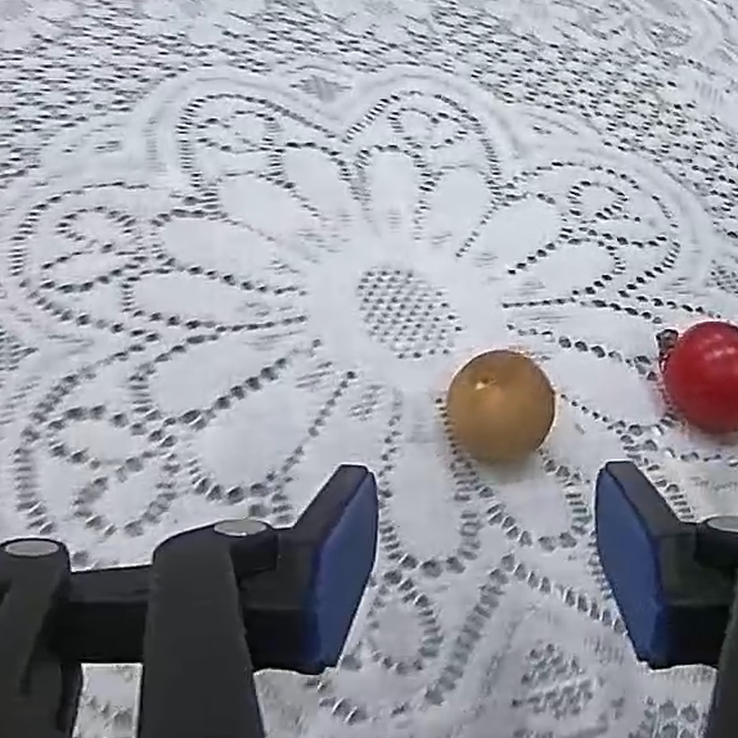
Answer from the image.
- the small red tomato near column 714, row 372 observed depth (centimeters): 25
